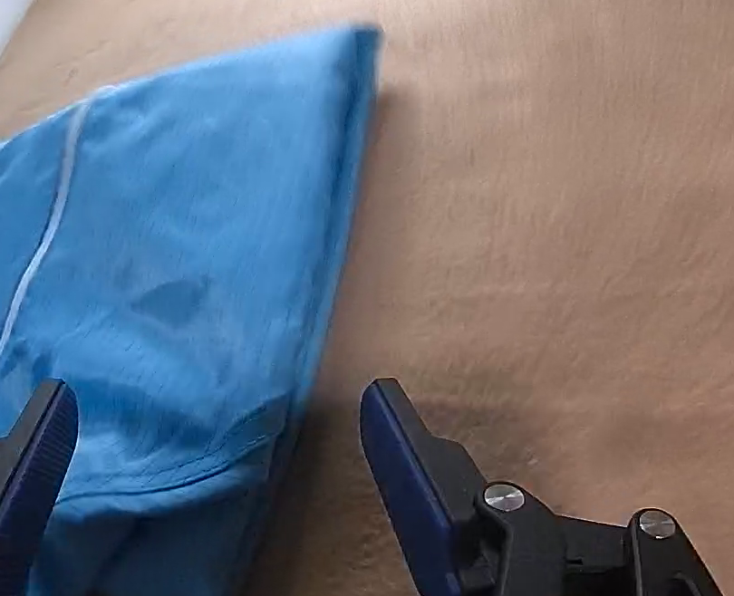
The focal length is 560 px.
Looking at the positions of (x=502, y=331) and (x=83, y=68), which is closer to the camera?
(x=502, y=331)

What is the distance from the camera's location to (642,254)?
184mm

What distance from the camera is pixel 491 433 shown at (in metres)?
0.182

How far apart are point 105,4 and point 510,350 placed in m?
0.577

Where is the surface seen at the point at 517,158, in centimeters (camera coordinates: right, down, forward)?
(6.3, -5.4, 22.1)

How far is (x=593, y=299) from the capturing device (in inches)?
7.33

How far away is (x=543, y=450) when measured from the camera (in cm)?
17.3

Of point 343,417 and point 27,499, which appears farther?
point 343,417

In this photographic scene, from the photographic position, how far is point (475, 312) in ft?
0.669

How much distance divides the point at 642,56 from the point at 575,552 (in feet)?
0.695

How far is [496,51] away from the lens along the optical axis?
0.249m

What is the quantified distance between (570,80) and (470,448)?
157mm

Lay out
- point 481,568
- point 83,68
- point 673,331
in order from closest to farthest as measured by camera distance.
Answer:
point 481,568
point 673,331
point 83,68

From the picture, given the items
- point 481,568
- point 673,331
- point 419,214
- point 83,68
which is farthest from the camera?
point 83,68

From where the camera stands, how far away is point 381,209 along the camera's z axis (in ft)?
0.788

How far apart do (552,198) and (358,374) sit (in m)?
0.099

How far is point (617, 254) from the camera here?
18.8 centimetres

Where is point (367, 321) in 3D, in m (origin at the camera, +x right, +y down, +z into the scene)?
(0.000, 0.009, 0.220)

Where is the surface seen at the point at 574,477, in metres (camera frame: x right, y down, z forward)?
(0.068, 0.056, 0.165)

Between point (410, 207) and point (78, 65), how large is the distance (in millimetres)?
420

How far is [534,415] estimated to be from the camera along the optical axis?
179mm

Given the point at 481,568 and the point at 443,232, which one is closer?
the point at 481,568

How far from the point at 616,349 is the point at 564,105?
106 mm
